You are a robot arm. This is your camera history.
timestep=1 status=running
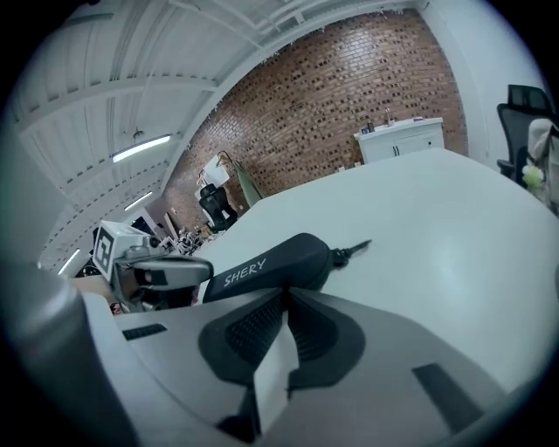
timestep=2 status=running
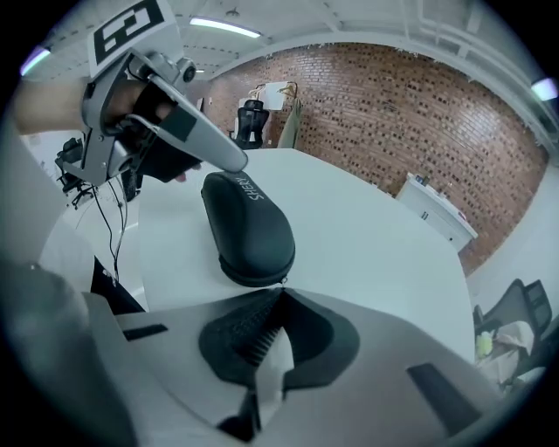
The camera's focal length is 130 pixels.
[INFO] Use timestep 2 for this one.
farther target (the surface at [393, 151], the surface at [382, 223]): surface at [393, 151]
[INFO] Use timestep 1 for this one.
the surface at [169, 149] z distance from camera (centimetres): 270
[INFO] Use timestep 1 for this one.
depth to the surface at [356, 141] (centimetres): 148
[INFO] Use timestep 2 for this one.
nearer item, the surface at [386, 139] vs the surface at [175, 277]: surface at [175, 277]
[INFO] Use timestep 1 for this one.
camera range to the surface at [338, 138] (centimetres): 155
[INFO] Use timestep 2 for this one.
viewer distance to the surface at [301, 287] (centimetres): 13
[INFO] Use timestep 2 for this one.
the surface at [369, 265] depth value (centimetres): 16
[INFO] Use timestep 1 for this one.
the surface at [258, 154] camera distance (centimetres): 213
